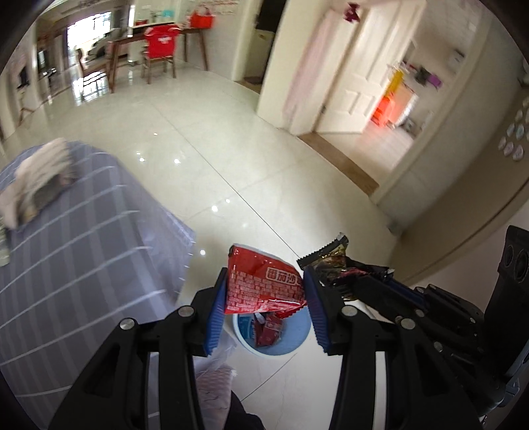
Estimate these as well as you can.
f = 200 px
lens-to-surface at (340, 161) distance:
1.55m
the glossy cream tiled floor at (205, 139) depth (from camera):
1.30m
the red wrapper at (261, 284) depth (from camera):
0.10m
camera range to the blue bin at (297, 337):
0.57m
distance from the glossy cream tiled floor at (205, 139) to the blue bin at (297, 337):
1.31m
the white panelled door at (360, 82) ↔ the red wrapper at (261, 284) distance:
2.02m
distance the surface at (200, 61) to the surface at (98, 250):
3.39m
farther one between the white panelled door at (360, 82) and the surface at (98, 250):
The white panelled door at (360, 82)
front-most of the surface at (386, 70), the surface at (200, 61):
The surface at (386, 70)
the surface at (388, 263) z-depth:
1.09m
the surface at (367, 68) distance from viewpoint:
1.24m
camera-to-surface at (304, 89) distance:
1.23m
